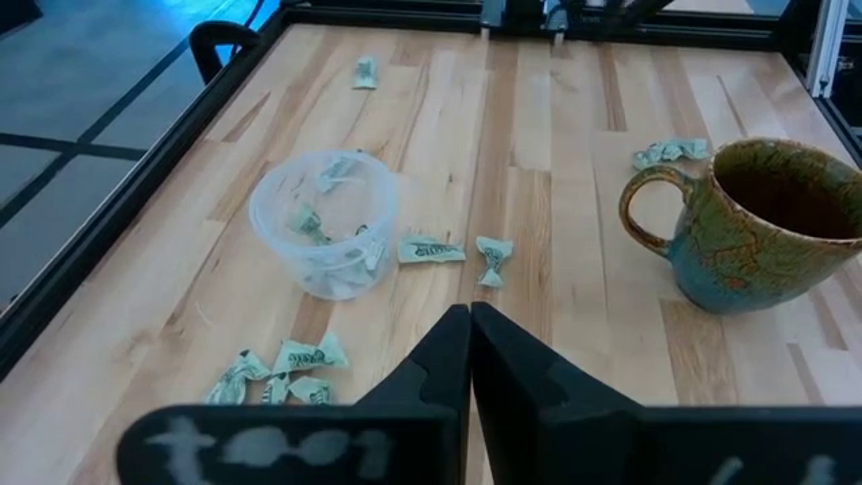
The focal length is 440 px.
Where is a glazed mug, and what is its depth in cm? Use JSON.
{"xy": [768, 233], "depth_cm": 25.9}
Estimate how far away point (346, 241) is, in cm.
29.6
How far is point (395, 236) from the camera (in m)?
0.40
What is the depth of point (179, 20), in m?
2.61
